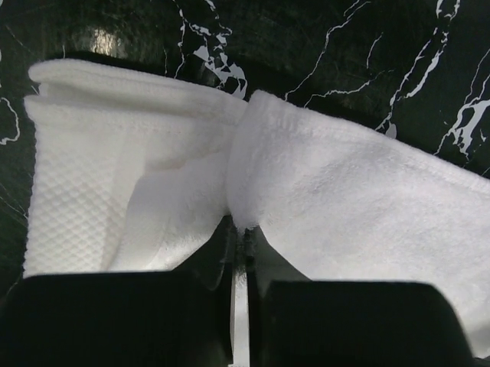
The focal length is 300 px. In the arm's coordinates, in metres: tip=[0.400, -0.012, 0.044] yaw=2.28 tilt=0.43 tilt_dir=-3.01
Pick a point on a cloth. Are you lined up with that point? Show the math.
Cloth: pixel (147, 157)
Spot straight below the gripper: (238, 216)
Offset right in the image ≈ -0.042 m
Offset up in the image ≈ 0.032 m
Image right, in the arm's axes = (cos(yaw), sin(yaw)) = (cos(2.28), sin(2.28)) = (-0.651, 0.759)
Image up, in the arm's axes = (-sin(yaw), cos(yaw)) = (-0.759, -0.651)
Move = offset right × image right + offset up × image up = -0.042 × (-0.651, 0.759) + 0.032 × (-0.759, -0.651) = (0.003, -0.053) m
New position = tip + move = (0.400, -0.012) + (0.003, -0.053) = (0.403, -0.065) m
Distance to move = √(0.003² + (-0.053)²) = 0.053 m
Lined up (within 0.02 m)? 0.053 ≥ 0.02, so no
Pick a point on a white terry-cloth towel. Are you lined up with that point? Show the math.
White terry-cloth towel: pixel (356, 206)
Spot straight below the gripper: (238, 216)
Offset right in the image ≈ 0.072 m
Offset up in the image ≈ -0.007 m (measured in the arm's xy plane; from this camera angle, the point appears above the landing spot)
Image right, in the arm's axes = (cos(yaw), sin(yaw)) = (cos(2.28), sin(2.28)) = (-0.651, 0.759)
Image up, in the arm's axes = (-sin(yaw), cos(yaw)) = (-0.759, -0.651)
Move = offset right × image right + offset up × image up = 0.072 × (-0.651, 0.759) + (-0.007) × (-0.759, -0.651) = (-0.042, 0.059) m
New position = tip + move = (0.400, -0.012) + (-0.042, 0.059) = (0.358, 0.047) m
Distance to move = √((-0.042)² + 0.059²) = 0.072 m
Lined up (within 0.02 m)? 0.072 ≥ 0.02, so no
